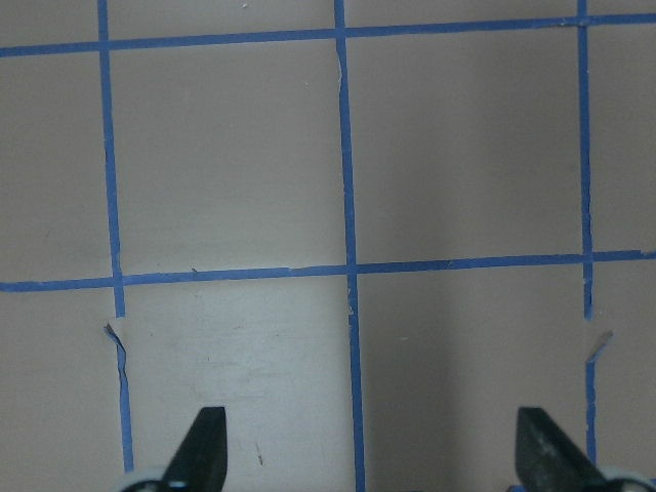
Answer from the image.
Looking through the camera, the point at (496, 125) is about forty-eight centimetres away.
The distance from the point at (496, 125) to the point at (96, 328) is forty-six centimetres.
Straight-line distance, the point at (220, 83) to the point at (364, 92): fifteen centimetres.
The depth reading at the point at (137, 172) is forty-eight centimetres.
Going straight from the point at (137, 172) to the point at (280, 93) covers seventeen centimetres.
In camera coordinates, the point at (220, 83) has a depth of forty-eight centimetres.
